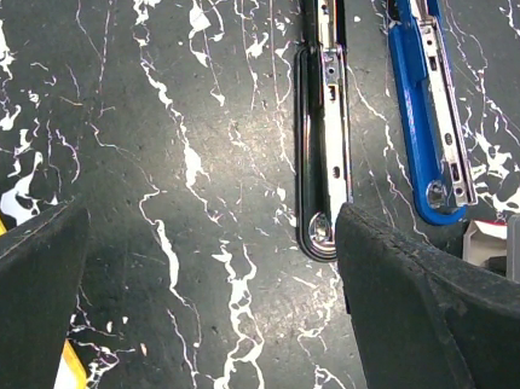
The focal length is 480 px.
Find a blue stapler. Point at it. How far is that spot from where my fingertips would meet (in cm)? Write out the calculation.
Where the fingertips would meet: at (209, 213), depth ≈ 14.9 cm
Blue stapler: at (443, 185), depth ≈ 33.4 cm
Ahead = object depth - fingertip depth = 33.4 - 14.9 = 18.5 cm
Right of the fingertips ≈ 16.3 cm
Down from the fingertips ≈ 0.4 cm
Distance = √(ahead² + right² + down²) = √(18.5² + 16.3² + 0.4²) = 24.7 cm
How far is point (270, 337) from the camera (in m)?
0.34
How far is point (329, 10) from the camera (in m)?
0.34
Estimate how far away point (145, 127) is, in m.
0.35
